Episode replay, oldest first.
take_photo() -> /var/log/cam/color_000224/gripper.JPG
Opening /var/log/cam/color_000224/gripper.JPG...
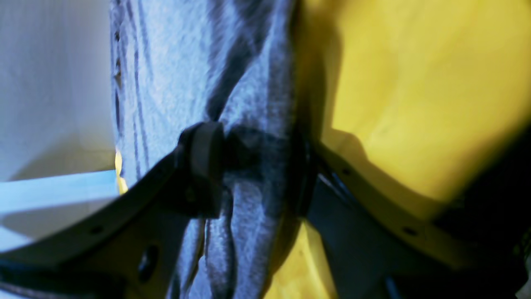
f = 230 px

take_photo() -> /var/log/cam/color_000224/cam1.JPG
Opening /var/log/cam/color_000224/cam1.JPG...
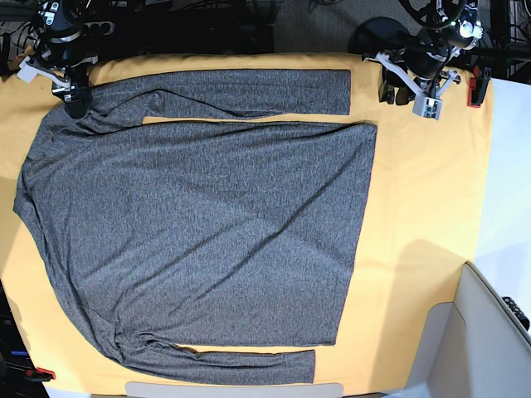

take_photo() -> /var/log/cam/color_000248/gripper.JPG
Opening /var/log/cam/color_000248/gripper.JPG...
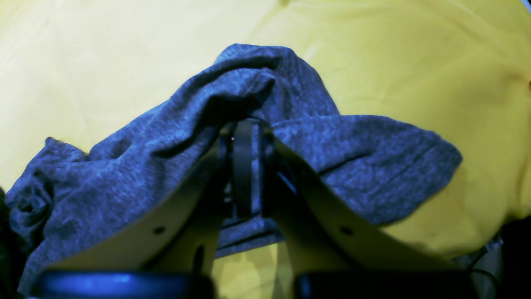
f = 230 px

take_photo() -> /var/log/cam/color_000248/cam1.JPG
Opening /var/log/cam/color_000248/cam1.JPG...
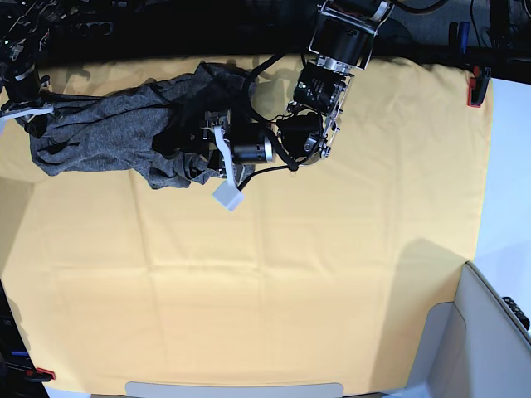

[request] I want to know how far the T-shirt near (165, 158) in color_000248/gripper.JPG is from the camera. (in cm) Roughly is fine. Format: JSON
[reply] {"answer_cm": 16}
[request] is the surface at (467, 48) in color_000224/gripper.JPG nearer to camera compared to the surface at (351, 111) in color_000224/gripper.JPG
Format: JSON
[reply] {"answer": true}
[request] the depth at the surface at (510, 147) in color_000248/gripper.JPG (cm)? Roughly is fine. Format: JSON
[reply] {"answer_cm": 14}
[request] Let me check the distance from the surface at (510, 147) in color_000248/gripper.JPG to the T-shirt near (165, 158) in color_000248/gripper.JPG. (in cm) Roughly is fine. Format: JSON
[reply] {"answer_cm": 22}
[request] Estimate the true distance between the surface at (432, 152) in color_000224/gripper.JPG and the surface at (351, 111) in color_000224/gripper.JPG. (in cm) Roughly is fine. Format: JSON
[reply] {"answer_cm": 3}
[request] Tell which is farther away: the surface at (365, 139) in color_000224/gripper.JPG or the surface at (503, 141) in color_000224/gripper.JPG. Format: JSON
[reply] {"answer": "surface at (365, 139) in color_000224/gripper.JPG"}
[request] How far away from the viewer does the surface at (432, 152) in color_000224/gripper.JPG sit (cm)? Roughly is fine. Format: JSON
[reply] {"answer_cm": 7}
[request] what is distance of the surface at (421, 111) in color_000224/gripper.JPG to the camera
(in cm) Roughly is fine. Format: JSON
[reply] {"answer_cm": 7}
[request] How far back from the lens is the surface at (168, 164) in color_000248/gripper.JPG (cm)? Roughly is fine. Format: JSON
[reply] {"answer_cm": 16}
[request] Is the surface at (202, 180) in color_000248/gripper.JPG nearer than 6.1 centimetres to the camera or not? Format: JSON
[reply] {"answer": false}
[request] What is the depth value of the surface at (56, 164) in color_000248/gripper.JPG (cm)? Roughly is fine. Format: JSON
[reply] {"answer_cm": 20}
